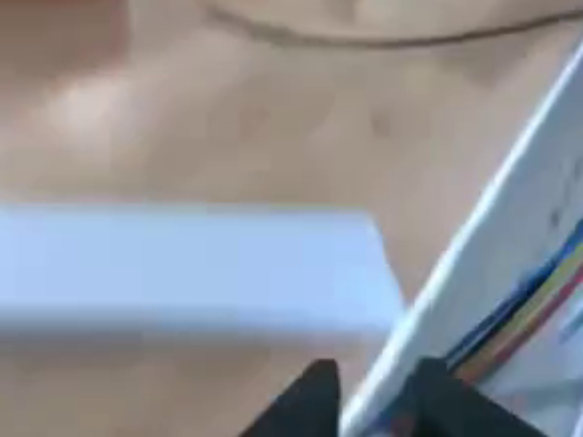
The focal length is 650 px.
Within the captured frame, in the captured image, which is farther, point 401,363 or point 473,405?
point 401,363

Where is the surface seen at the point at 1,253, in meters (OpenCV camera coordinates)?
(-0.095, 0.012, 0.213)

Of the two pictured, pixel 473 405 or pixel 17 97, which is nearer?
pixel 473 405

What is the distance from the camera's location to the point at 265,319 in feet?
0.70

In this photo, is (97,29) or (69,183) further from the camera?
(97,29)

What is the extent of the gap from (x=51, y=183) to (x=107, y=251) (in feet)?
0.16

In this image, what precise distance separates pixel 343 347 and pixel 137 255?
7.6 centimetres

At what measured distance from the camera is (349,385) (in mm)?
199

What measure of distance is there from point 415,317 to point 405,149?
11.1 cm

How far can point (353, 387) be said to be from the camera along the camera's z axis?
0.654 feet

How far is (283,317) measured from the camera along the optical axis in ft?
0.70

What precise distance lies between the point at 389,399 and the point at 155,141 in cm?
15.2

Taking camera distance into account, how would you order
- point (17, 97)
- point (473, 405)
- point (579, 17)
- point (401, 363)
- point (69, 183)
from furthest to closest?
point (579, 17)
point (17, 97)
point (69, 183)
point (401, 363)
point (473, 405)

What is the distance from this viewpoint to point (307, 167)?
0.943ft

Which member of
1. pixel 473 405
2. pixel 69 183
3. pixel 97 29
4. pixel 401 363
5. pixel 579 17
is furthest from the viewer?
pixel 579 17

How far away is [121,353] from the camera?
19.5 centimetres

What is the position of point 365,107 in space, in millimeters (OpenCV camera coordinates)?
(38, -56, 338)

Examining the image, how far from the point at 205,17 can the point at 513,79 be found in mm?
186

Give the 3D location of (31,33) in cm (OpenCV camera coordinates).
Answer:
(-13.0, -9.2, 33.7)

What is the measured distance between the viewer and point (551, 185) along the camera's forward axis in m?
0.31

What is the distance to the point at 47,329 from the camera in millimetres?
197

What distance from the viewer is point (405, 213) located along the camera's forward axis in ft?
0.90

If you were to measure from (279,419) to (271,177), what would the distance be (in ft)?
0.66
